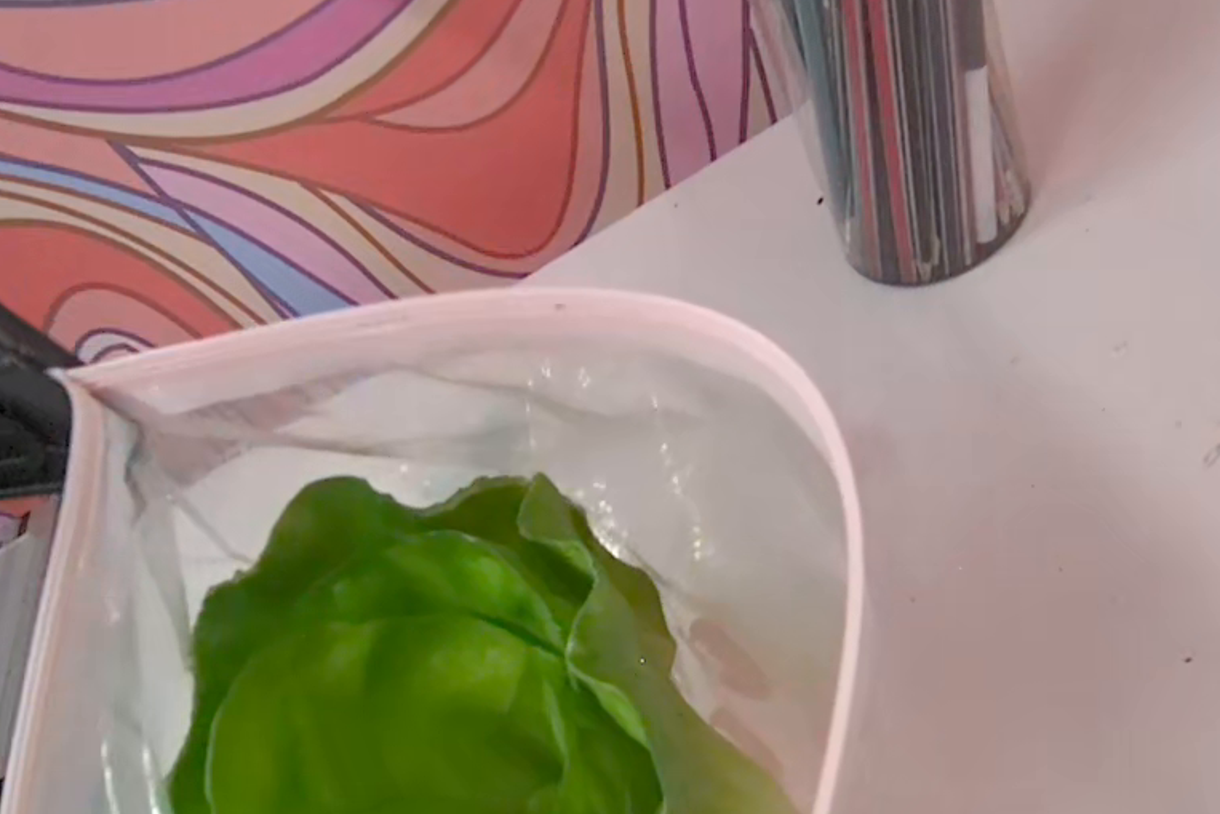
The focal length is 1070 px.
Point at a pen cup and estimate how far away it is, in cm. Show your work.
Pixel: (881, 55)
Opposite edges: (775, 97), (996, 39)
Span in pixels = √((996 − 775)² + (97 − 39)²) = 228 px
True span ≈ 8.8 cm
Distance = focal length × true span ÷ span in pixels = 1070 × 8.8 ÷ 228 = 41.3 cm
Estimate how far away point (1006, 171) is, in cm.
44.4
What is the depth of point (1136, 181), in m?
0.447
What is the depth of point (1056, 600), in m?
0.357
